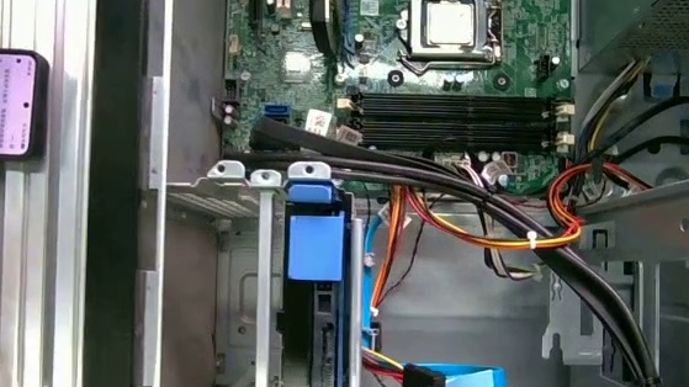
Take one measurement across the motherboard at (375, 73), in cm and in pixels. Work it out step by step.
Actual size ~ 24.7 cm
Edge pixels: (224, 73), (572, 73)
Size in the image = 572 - 224 = 348 px
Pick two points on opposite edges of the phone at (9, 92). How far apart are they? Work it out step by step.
Actual size ~ 7.9 cm
Edge pixels: (9, 49), (9, 158)
Size in the image = 158 - 49 = 109 px
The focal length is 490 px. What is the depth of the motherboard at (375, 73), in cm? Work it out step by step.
Depth = focal length * actual size / size in the image = 490 * 24.7 / 348 = 34.8 cm
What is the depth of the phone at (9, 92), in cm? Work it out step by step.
Depth = focal length * actual size / size in the image = 490 * 7.9 / 109 = 35.5 cm
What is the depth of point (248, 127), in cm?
34.2
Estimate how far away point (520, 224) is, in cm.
27.0
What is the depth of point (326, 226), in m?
0.200
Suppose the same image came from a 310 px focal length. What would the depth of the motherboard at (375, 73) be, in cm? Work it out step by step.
Depth = focal length * actual size / size in the image = 310 * 24.7 / 348 = 22.0 cm
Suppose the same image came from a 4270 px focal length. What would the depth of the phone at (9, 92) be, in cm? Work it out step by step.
Depth = focal length * actual size / size in the image = 4270 * 7.9 / 109 = 309.5 cm
